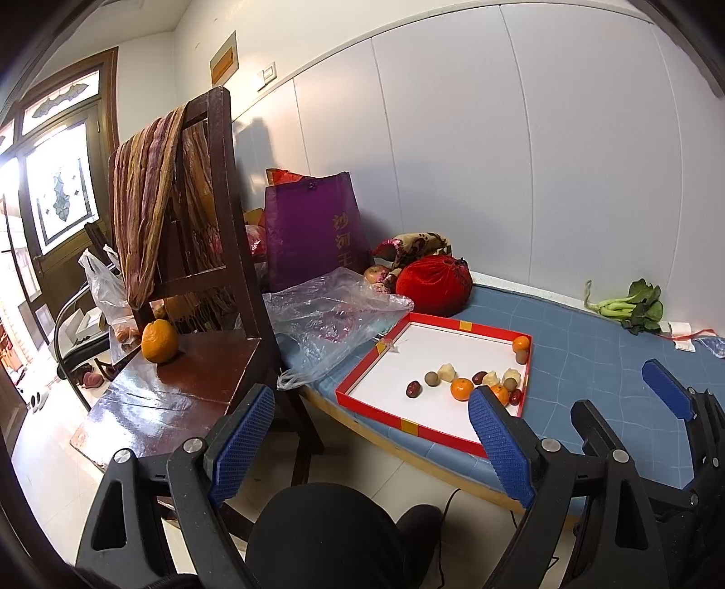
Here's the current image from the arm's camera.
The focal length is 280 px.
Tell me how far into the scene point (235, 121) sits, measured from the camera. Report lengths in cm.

111 cm

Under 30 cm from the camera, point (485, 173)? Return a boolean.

False

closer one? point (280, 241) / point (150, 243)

Point (150, 243)

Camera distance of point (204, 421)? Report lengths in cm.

31 cm

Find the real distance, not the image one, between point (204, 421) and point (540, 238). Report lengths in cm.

76 cm

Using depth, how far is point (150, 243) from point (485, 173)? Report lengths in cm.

77 cm

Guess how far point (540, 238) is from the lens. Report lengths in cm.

56 cm

